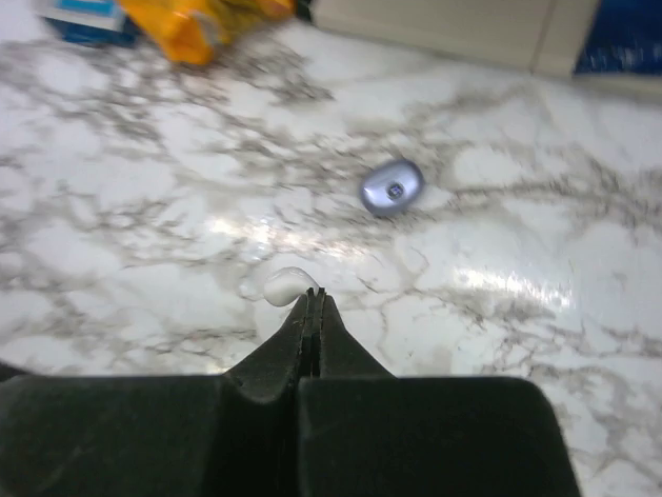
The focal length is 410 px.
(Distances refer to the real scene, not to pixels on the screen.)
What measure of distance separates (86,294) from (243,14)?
355mm

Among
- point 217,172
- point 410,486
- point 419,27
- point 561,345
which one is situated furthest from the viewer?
point 217,172

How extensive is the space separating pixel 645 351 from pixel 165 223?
485 mm

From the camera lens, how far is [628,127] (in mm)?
385

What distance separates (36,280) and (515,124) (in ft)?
1.821

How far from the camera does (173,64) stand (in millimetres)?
489

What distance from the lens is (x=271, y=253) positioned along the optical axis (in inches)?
16.99

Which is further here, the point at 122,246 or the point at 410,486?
the point at 122,246

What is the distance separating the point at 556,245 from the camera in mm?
381

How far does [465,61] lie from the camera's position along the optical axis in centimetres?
42.4

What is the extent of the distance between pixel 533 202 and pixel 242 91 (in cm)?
33.1

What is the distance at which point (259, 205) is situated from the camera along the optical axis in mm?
442

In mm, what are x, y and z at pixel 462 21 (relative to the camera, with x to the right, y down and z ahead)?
(130, -223, 404)

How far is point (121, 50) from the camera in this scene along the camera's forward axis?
50.7 cm

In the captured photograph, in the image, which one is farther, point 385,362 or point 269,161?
point 269,161

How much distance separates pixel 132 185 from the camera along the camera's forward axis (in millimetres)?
475

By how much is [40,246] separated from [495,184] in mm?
514

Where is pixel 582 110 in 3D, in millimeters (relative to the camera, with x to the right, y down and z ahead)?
(244, -134, 395)

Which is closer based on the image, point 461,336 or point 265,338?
point 461,336

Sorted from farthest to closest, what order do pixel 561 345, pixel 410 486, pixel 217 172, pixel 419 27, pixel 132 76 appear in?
pixel 132 76 > pixel 217 172 > pixel 419 27 > pixel 561 345 > pixel 410 486

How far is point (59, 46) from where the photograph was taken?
52.5 centimetres

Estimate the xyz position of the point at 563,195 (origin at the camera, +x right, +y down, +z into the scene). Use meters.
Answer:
(0.220, -0.050, 0.387)

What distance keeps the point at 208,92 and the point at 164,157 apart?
90 mm
